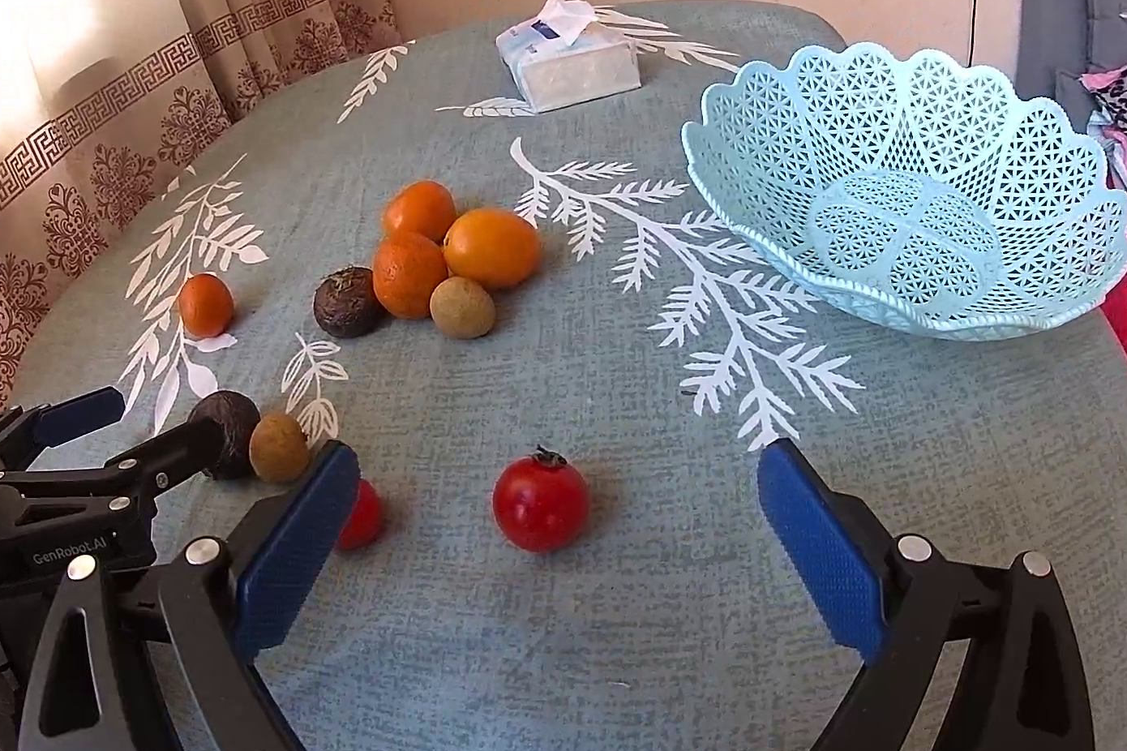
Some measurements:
One statement says the light blue lattice basket seen at <926, 200> is right of the image centre; another says it is left. Which should be rejected, the second or the first? -> The second
Tapping the light blue lattice basket seen at <926, 200> on its left edge sends it which way, away from the centre or toward the centre of the image? -> Away from the centre
